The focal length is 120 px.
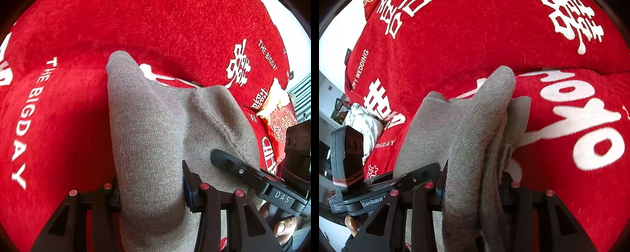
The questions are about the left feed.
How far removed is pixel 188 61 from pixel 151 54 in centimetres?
9.0

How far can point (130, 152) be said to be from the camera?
0.085 meters

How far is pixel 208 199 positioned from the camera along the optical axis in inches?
2.60

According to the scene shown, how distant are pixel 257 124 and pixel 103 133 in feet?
2.543

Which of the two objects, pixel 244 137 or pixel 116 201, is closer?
pixel 116 201

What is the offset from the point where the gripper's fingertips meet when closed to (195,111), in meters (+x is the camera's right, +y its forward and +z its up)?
(0.055, 0.032, 0.065)

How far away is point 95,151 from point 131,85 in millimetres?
94

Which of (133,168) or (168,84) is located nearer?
(133,168)

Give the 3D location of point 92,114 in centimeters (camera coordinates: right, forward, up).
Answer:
(-9.8, 16.5, 2.8)

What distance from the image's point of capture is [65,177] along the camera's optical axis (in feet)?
0.354

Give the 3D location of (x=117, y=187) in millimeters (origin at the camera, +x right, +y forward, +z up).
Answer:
(-30, 81, -43)

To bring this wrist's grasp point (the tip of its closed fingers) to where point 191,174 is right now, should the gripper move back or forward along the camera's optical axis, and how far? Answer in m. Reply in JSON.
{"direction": "back", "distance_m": 0.032}

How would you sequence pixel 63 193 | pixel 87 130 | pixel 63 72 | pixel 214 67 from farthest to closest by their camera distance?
pixel 214 67
pixel 63 72
pixel 87 130
pixel 63 193

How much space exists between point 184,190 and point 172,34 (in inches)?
10.62

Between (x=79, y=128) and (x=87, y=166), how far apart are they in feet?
0.185

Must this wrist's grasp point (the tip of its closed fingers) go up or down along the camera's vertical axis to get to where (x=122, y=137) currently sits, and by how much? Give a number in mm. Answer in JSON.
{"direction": "up", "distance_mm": 31}

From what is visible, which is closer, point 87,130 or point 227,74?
point 87,130

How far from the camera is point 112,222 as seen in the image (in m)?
0.052

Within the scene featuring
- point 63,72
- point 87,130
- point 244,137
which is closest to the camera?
point 244,137

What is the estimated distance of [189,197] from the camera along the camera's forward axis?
2.99 inches

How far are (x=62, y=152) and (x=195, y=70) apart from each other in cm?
33.7

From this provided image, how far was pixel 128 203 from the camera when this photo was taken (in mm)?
72

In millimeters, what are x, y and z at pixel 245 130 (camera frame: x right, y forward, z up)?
(120, 129, 3)

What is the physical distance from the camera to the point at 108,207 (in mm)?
63

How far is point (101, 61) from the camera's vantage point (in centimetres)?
22.1

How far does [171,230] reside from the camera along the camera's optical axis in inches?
2.73

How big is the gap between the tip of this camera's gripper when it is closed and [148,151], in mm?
49
